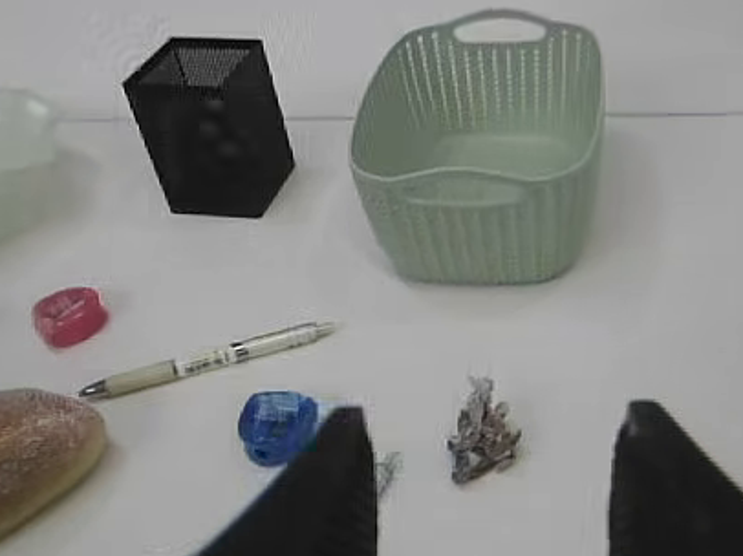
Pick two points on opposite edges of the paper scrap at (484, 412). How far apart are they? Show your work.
Real size ~ 4.8 cm
Edge pixels: (484, 379), (484, 474)
Apparent size = 474 - 379 = 95 px
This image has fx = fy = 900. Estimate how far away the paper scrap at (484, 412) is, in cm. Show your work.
Depth = focal length * real size / apparent size = 900 * 4.8 / 95 = 45.5 cm
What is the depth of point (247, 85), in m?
0.616
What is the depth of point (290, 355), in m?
0.540
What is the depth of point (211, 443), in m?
0.493
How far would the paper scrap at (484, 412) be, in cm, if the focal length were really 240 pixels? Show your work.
Depth = focal length * real size / apparent size = 240 * 4.8 / 95 = 12.1 cm
